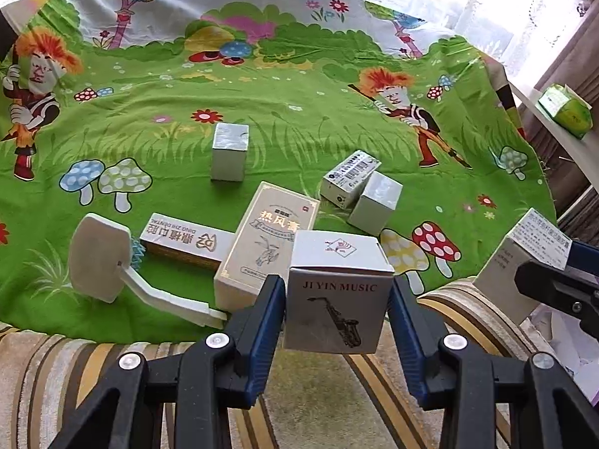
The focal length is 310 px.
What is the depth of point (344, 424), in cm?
11.7
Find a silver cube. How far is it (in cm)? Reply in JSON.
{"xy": [229, 152], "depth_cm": 26.6}
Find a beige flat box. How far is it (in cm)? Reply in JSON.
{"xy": [265, 242], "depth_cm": 20.5}
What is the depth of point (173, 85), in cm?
37.7
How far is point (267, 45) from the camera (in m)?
0.502
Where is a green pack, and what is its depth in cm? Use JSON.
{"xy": [566, 105], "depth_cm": 54.6}
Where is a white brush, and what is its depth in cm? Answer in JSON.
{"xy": [96, 264], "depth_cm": 16.4}
